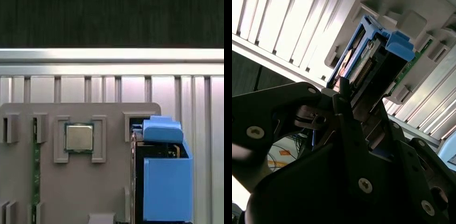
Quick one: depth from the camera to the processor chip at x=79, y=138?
approx. 39.7 centimeters
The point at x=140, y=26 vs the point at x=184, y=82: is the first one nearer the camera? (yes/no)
no
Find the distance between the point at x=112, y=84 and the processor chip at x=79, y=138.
approx. 8.2 centimeters
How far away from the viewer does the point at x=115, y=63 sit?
approx. 41.8 centimeters
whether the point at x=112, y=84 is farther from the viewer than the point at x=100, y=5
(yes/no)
no
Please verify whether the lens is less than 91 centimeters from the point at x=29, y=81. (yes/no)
yes
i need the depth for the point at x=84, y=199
approx. 41.0 centimeters
